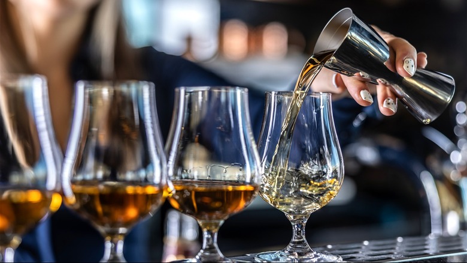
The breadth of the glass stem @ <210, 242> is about 10 mm.
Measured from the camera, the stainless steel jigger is 784 mm away.
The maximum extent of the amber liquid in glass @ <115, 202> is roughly 64 mm.
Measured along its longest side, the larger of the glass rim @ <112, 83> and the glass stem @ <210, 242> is the glass rim.
